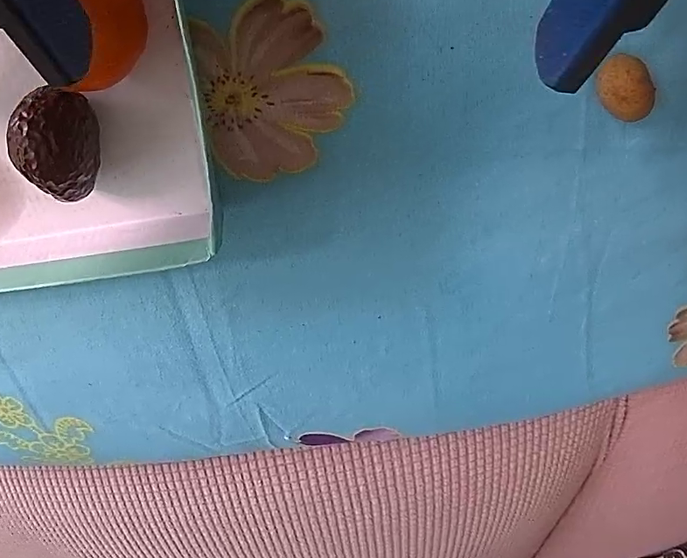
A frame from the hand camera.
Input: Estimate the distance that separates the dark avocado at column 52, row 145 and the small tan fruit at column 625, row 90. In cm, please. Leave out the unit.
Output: 20.2
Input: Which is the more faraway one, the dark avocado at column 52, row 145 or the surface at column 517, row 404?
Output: surface at column 517, row 404
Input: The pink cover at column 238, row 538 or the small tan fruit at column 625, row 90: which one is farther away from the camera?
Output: pink cover
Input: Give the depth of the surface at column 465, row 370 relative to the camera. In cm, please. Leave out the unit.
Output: 27.6
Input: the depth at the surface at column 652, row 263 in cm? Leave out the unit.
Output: 24.6
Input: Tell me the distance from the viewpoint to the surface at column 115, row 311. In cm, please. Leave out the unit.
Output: 23.1
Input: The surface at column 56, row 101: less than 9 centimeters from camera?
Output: No.
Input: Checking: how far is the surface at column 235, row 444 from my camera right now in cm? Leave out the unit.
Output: 30.4
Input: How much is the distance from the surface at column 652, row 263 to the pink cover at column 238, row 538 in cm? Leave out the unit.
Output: 34.4
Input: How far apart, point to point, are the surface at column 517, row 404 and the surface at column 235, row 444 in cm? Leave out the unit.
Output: 16.8
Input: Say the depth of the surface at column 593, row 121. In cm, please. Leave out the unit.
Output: 19.8
